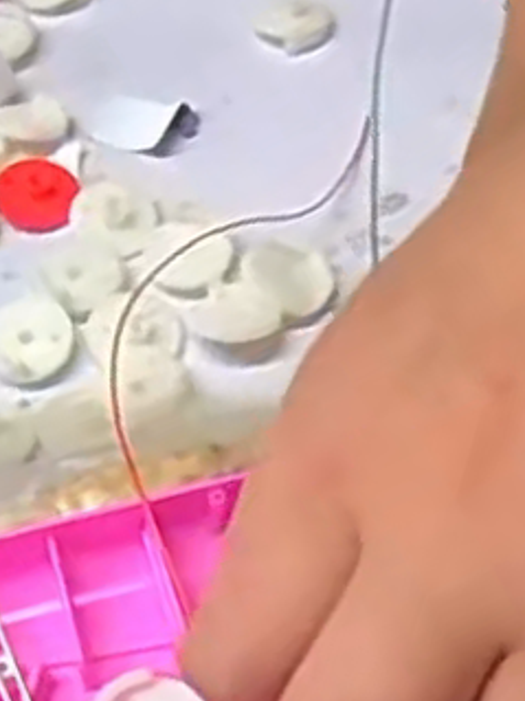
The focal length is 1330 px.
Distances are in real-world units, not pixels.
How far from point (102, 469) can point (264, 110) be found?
0.161m

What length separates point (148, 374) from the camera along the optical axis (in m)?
0.321

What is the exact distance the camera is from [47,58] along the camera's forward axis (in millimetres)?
402

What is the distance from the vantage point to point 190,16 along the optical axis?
1.365 ft

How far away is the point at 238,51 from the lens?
0.402m

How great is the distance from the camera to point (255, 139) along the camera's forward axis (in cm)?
37.9

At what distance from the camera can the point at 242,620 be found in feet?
0.658

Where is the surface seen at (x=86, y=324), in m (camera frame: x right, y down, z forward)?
(-0.044, -0.007, 0.334)

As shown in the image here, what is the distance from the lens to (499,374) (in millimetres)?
193

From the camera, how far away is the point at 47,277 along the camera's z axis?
33.9cm

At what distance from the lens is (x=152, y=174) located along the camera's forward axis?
14.59 inches

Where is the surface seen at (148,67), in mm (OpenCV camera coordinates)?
(-35, -86, 402)

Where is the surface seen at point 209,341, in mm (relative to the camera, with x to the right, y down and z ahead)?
(-13, -2, 330)

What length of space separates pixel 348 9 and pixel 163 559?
0.689 ft
